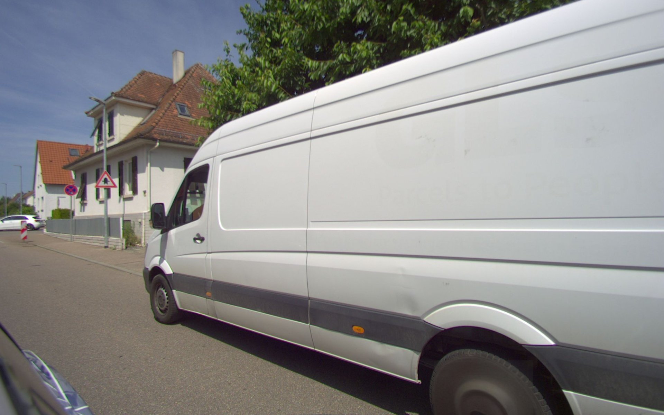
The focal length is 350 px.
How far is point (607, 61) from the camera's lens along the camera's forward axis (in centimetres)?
170

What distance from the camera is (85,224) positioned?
17.6 m

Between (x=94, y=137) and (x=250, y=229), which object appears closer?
(x=250, y=229)

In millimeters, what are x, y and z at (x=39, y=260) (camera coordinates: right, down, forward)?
(-9798, 1806, 11752)

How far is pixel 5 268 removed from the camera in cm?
1000

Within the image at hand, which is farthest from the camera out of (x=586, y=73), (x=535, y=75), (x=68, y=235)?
(x=68, y=235)

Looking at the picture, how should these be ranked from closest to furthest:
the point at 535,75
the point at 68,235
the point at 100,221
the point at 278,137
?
the point at 535,75 < the point at 278,137 < the point at 100,221 < the point at 68,235

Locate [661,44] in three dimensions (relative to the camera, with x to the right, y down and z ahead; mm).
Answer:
(1519, -715, 1568)

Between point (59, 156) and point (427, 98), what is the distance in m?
49.1

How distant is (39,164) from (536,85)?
50986mm

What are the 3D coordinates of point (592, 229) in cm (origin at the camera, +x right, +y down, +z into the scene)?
(128, 11, 166)

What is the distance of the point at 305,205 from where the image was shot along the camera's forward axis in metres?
2.95

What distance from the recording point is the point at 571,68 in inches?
69.9

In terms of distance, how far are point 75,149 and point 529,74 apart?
5121 cm

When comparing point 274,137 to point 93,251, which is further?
point 93,251

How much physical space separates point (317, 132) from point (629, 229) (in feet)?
6.95

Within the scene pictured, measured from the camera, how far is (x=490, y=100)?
2039 millimetres

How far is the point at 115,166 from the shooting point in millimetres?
17546

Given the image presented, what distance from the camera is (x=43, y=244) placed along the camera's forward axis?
1828 cm

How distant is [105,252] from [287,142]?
44.0ft

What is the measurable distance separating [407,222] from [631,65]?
1364 millimetres

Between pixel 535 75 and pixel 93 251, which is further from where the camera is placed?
pixel 93 251

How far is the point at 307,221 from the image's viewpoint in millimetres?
2917
